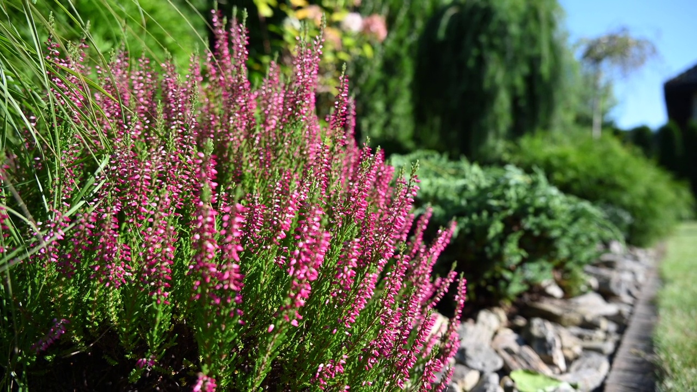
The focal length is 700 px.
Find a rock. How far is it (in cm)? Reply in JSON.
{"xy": [572, 309], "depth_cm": 155.9}
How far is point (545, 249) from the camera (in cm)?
148.0
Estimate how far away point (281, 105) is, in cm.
97.7
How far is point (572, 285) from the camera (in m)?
1.682
